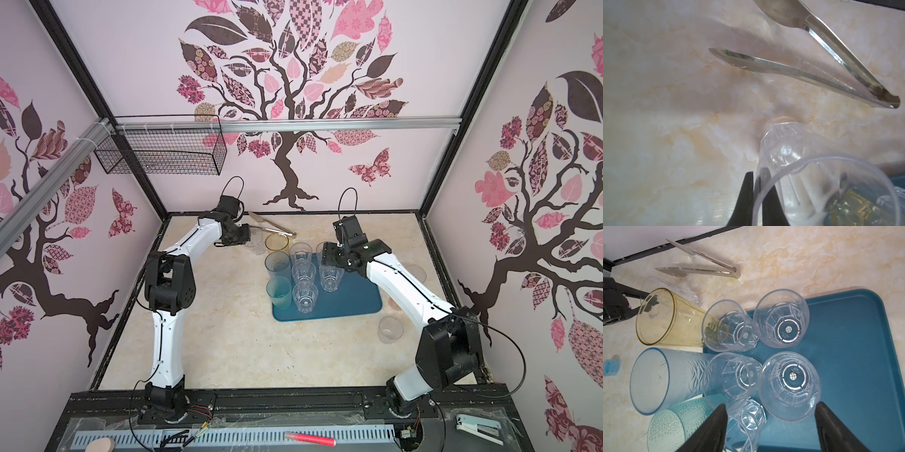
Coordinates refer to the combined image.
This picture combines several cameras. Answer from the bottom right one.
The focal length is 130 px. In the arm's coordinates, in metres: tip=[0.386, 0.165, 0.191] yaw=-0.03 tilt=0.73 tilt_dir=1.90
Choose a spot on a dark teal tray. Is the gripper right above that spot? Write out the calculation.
Dark teal tray: at (851, 346)
Going straight down, the gripper lands at: (795, 381)
Gap right in the image: about 0.103 m
Gap up in the image: about 0.059 m
Image right, in the arm's axes = (cos(yaw), sin(yaw)) = (cos(-0.03), sin(-0.03)) = (1.000, -0.030)
Image up, in the arm's axes = (-sin(yaw), cos(yaw)) = (0.030, 1.000)
Move = gap right * image right + gap up * image up = 0.103 * (1.000, -0.030) + 0.059 * (0.030, 1.000) = (0.105, 0.056) m
New position = tip + move = (0.386, 0.165) + (0.105, 0.056) = (0.491, 0.221) m
Distance to move = sqrt(0.105^2 + 0.056^2) = 0.119 m
Lined up (within 0.02 m)? 0.119 >= 0.02, so no
